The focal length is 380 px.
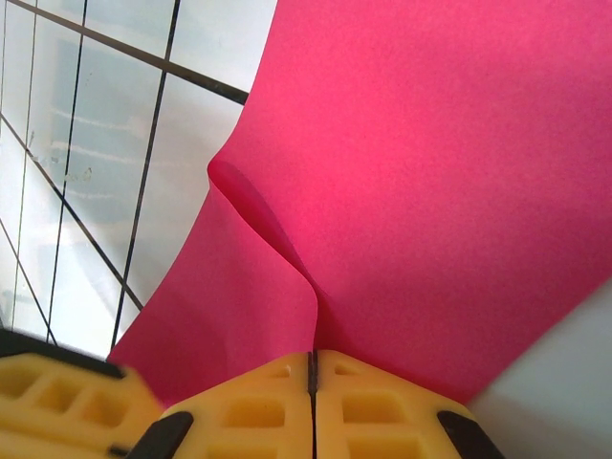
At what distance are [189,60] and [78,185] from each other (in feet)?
0.41

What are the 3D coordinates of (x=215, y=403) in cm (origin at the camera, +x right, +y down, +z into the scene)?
(-1.6, 3.0, 6.7)

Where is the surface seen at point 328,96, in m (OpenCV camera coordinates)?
(0.006, -0.034, 0.092)

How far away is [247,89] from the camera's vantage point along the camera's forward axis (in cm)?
11.3

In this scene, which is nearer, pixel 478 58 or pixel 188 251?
pixel 478 58

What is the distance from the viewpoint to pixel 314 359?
0.08 meters

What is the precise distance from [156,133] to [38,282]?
210mm

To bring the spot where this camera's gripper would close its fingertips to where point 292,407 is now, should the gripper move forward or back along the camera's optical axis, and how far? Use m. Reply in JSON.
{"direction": "back", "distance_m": 0.028}

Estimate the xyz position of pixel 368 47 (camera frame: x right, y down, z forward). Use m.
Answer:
(0.014, -0.042, 0.084)

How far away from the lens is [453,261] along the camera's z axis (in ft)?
0.24

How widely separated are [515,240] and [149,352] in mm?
144

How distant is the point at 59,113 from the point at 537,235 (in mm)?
270

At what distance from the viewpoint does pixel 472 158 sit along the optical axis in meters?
0.07

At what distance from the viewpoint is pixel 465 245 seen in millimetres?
72

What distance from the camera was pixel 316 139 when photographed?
0.312 feet

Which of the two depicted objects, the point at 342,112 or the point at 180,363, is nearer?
the point at 342,112

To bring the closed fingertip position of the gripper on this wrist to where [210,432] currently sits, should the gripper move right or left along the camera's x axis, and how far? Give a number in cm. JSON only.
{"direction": "left", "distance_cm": 1.7}

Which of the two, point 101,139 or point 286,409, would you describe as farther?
point 101,139

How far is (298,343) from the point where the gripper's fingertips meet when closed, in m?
0.009

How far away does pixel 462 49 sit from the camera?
2.77 inches

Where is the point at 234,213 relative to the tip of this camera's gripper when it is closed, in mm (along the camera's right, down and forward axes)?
(-24, -40, 23)

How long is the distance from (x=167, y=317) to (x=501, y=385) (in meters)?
0.12

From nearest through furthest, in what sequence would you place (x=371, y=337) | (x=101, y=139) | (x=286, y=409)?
(x=286, y=409) < (x=371, y=337) < (x=101, y=139)

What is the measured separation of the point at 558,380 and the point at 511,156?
39 mm

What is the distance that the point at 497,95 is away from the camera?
6.7cm

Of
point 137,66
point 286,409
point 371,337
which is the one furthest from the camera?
point 137,66

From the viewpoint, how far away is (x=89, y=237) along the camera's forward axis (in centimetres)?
20.7
